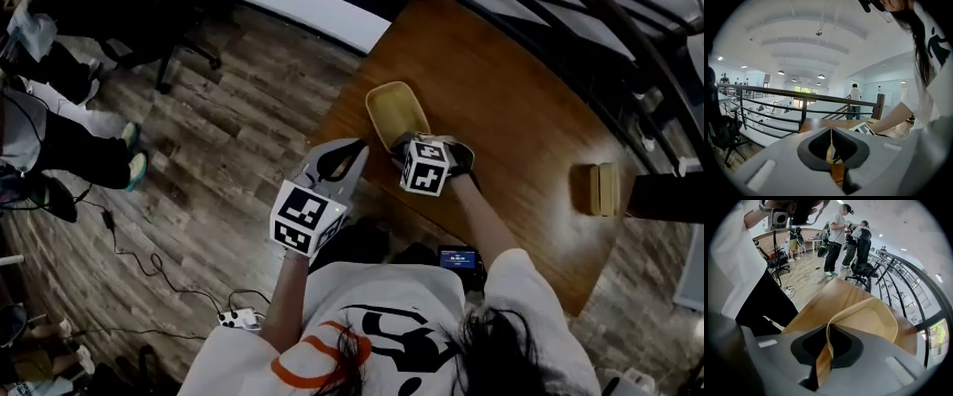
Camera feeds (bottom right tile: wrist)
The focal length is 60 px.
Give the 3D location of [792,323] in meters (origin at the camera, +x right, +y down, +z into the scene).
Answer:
(-0.091, 0.061, 0.116)

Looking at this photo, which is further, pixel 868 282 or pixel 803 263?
pixel 803 263

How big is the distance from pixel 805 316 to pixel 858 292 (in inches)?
7.43

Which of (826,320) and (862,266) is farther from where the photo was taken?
(862,266)

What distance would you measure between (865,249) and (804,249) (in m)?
3.33

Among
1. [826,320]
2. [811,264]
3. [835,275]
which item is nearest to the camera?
[826,320]

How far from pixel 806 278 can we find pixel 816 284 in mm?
365

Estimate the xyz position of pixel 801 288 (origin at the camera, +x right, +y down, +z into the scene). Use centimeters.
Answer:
(-60.4, -19.0, 112.5)

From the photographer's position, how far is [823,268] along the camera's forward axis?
167.8 centimetres

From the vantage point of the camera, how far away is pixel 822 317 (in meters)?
0.13

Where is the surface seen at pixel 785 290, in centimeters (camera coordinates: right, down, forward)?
(-97.8, -15.5, 105.4)

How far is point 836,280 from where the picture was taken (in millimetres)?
224

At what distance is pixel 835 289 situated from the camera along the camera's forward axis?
0.19 m

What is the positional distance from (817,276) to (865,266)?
3.532 ft

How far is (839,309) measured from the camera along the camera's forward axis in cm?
15.1

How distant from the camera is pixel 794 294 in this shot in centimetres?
102.1

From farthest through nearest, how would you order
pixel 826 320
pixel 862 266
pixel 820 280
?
1. pixel 820 280
2. pixel 862 266
3. pixel 826 320

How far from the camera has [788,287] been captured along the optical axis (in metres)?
1.10

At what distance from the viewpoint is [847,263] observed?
173.3cm

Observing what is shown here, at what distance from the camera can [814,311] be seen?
142 mm

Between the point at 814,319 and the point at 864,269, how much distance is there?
1150 millimetres

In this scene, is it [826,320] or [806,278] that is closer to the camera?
[826,320]

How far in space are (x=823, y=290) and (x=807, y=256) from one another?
3.00 metres
